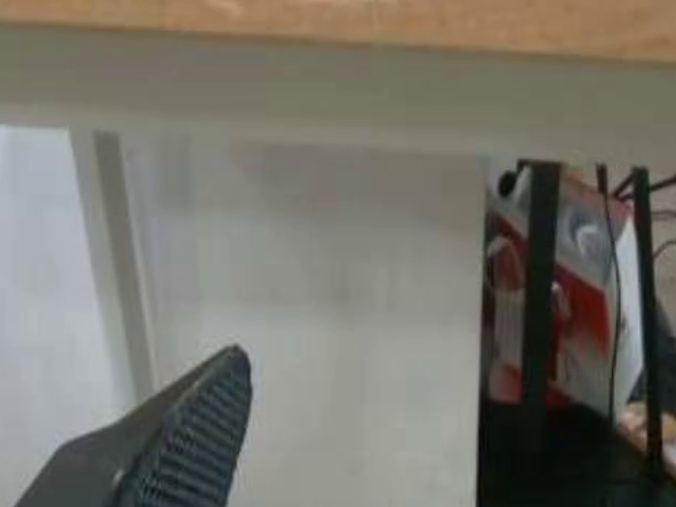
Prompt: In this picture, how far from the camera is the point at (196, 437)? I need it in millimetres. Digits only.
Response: 107

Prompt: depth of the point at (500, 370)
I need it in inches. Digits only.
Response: 48.6

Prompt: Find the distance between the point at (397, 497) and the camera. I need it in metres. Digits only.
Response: 1.004

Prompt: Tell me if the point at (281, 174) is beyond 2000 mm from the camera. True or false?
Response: false

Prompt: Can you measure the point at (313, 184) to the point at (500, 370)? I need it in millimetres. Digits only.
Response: 508

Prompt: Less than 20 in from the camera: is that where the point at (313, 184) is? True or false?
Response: false

